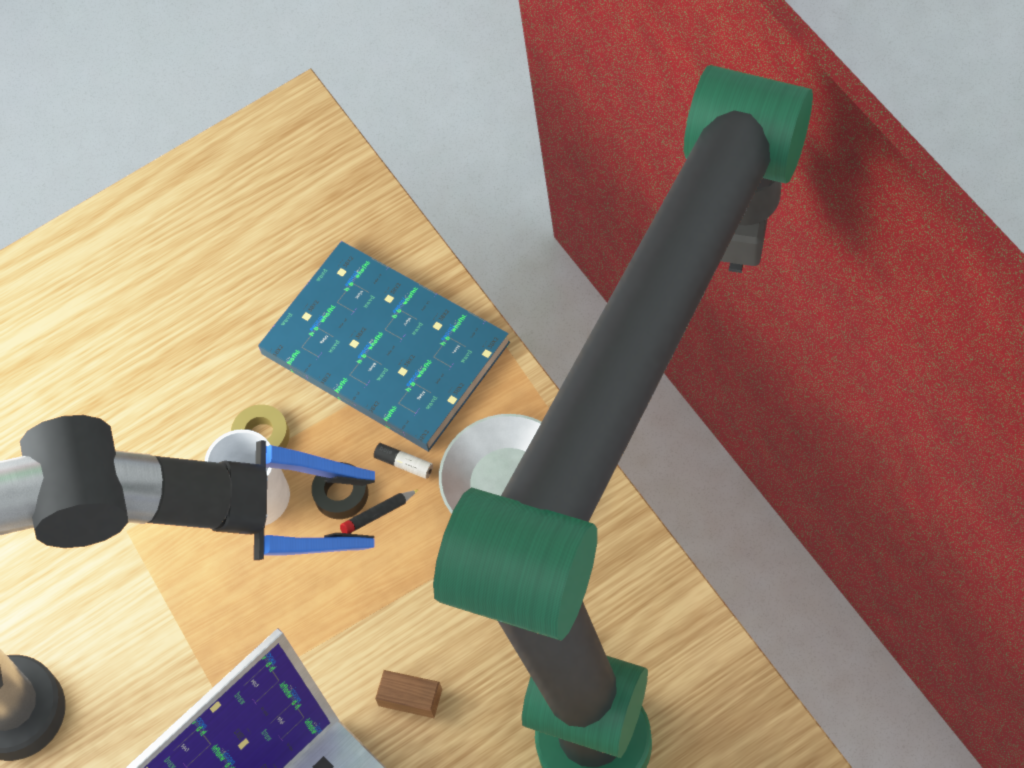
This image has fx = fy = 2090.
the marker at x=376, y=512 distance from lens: 2.00 meters
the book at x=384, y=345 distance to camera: 2.34 meters
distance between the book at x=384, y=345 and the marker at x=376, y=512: 0.38 meters
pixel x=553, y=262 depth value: 3.22 meters
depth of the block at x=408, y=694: 2.14 meters
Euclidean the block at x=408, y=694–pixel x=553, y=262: 1.20 meters
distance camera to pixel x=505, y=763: 2.13 meters
